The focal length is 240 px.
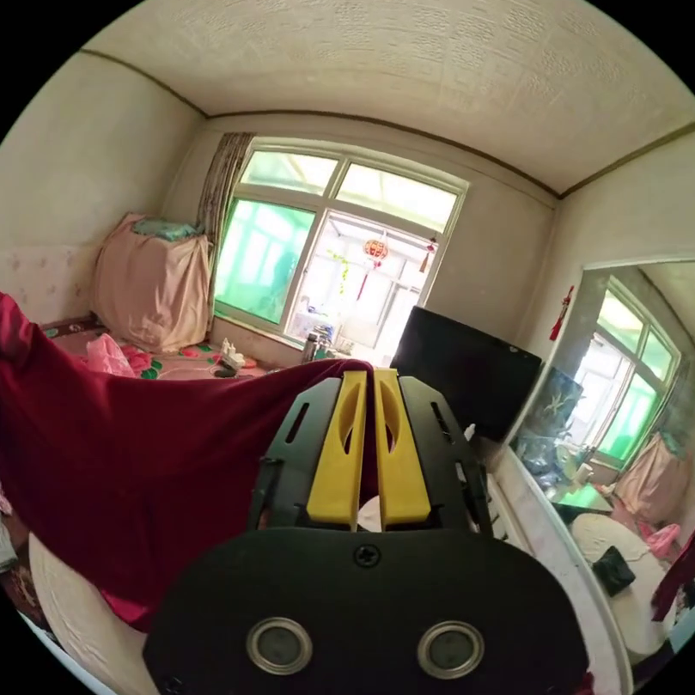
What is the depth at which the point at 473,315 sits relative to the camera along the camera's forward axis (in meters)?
1.574

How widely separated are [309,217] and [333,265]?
432 mm

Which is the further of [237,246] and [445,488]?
[237,246]

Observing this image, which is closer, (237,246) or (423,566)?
(423,566)

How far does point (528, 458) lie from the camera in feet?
3.334

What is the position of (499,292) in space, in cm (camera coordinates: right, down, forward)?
(109.6, -42.5, 152.1)

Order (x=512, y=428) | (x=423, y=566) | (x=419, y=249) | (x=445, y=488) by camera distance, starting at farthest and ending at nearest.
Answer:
(x=419, y=249) → (x=512, y=428) → (x=445, y=488) → (x=423, y=566)

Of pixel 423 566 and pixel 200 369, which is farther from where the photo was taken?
pixel 200 369

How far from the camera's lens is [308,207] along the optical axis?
1.737m

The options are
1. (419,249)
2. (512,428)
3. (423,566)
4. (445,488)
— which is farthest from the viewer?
(419,249)

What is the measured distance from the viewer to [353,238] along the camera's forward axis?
1819mm

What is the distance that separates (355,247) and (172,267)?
1.369 metres

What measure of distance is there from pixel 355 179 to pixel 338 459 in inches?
83.56

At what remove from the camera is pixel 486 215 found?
1464mm

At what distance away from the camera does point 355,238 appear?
1.818 meters

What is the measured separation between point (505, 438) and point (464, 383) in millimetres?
483

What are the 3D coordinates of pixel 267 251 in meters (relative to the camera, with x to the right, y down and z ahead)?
(-0.652, -0.785, 1.836)

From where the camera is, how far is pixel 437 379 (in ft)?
4.661

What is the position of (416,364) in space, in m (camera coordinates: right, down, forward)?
(0.431, 0.104, 1.468)

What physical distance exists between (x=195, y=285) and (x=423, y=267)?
1734 millimetres

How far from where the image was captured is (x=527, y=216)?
4.579 feet

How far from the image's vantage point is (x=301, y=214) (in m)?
1.769

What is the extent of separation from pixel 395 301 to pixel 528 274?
42.18 inches
